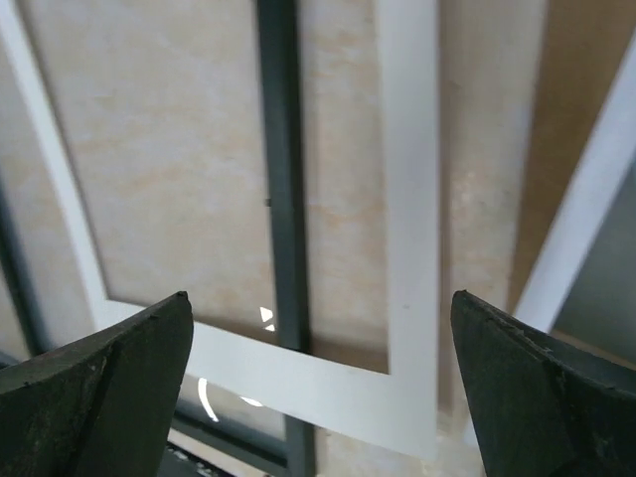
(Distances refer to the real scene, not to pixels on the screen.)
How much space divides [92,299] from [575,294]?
1.216 ft

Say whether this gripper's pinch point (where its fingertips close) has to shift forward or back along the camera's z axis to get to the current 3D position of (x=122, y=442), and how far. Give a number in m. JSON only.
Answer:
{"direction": "back", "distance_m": 0.051}

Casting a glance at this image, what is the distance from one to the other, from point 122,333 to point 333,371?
7.37 inches

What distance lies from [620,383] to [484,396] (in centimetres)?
4.7

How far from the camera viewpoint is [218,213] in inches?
10.77

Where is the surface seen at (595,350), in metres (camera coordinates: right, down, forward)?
(0.125, 0.050, 0.187)

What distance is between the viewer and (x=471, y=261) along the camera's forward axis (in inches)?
8.01

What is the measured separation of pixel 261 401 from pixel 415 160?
0.212 metres

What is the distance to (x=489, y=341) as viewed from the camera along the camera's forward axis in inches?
4.42

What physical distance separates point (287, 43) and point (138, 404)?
6.57 inches

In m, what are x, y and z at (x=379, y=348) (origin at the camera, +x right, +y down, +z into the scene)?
(0.036, 0.064, 0.248)

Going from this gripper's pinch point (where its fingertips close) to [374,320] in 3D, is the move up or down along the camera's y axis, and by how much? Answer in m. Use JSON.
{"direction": "down", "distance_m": 0.025}

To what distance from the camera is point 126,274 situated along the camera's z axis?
0.345m

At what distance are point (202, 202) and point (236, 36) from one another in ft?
0.337

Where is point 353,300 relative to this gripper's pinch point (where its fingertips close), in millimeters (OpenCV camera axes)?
(19, 14, 97)

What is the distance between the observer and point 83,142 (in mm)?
315

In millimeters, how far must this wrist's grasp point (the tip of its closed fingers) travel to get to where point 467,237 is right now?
89

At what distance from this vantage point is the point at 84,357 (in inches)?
3.51

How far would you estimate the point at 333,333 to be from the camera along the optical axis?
0.856 ft

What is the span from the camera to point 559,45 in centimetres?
15.8

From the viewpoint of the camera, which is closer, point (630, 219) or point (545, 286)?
point (630, 219)

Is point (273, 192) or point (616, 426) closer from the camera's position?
point (616, 426)

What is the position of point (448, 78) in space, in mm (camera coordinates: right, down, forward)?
(56, -69, 181)

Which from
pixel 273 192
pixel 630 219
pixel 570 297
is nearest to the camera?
pixel 630 219

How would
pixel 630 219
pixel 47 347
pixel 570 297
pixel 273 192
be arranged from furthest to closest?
pixel 47 347 → pixel 273 192 → pixel 570 297 → pixel 630 219

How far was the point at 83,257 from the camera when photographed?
0.367 m

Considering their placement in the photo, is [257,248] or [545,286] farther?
[257,248]
